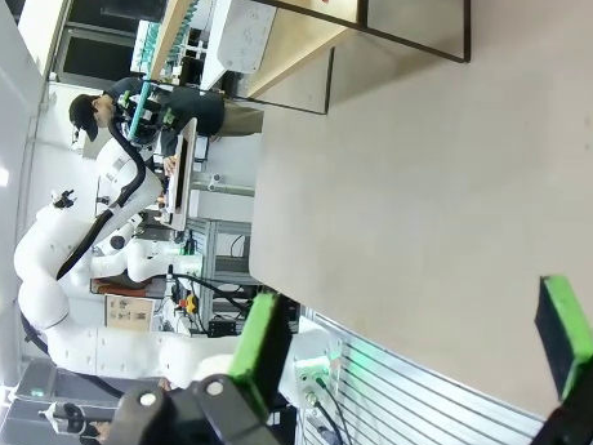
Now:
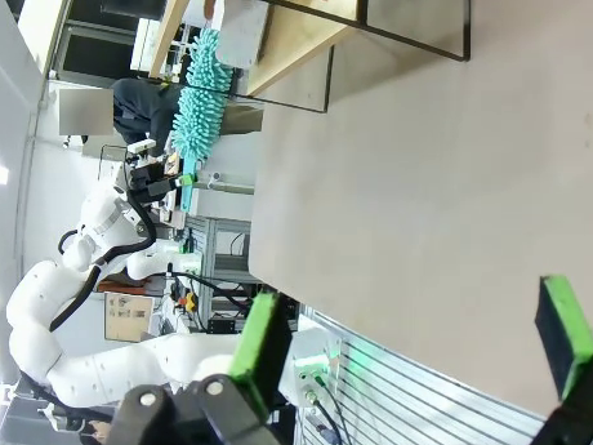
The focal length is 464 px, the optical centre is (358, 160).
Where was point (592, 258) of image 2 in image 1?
[592, 259]
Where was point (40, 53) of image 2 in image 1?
[40, 55]
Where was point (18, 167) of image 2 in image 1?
[19, 168]
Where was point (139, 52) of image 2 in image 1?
[139, 54]
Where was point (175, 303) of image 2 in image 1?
[176, 305]
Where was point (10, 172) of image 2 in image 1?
[11, 174]
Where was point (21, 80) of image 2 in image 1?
[21, 82]
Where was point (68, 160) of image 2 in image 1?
[69, 162]
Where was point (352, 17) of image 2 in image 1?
[353, 19]
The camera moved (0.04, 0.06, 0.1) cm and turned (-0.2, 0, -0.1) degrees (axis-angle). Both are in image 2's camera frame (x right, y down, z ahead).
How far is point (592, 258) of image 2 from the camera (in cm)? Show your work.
Match in image 1: (592, 259)
Lens distortion: too large to triangulate
Depth ~ 37.2 cm
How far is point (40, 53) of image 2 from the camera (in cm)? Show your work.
Match in image 1: (40, 55)
Lens distortion: too large to triangulate
Depth ~ 394.2 cm
